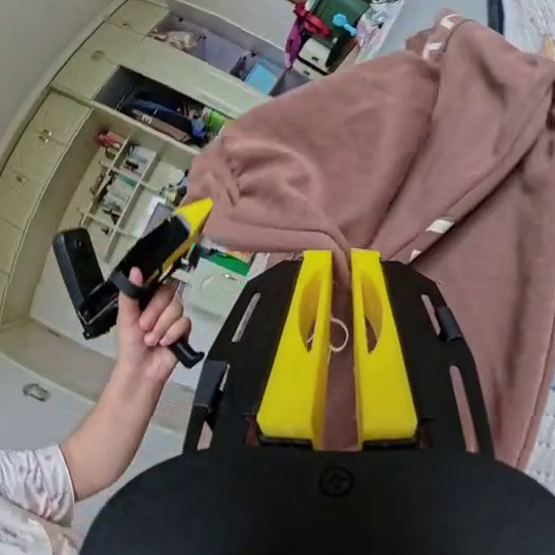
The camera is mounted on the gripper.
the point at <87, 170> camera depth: 2.71 m
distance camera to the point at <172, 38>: 2.35 m
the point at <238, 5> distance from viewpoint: 2.00 m
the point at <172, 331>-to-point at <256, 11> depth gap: 1.74 m
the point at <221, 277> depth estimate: 2.60 m
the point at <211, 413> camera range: 0.07 m
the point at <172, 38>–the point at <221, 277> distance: 2.53 m
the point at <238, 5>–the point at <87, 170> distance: 2.23 m
